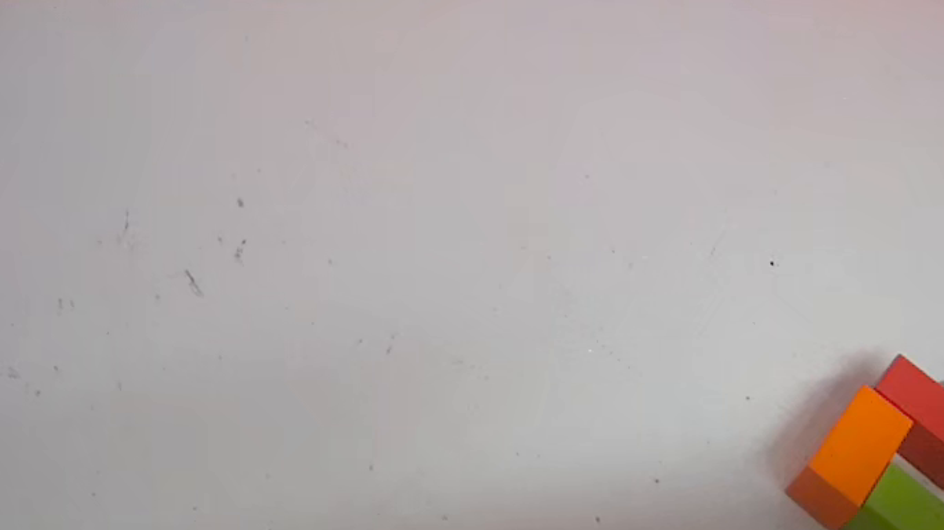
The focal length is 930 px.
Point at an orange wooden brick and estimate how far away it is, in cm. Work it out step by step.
Position in the image: (838, 479)
Edge pixels: (813, 513), (891, 404)
Apparent span = √((891 - 813)² + (513 - 404)²) = 134 px
Actual span ≈ 6.6 cm
Distance from the camera = focal length · actual span / apparent span = 930 · 6.6 / 134 = 45.8 cm
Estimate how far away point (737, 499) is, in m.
0.450
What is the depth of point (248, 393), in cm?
43.4
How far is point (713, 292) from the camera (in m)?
0.517
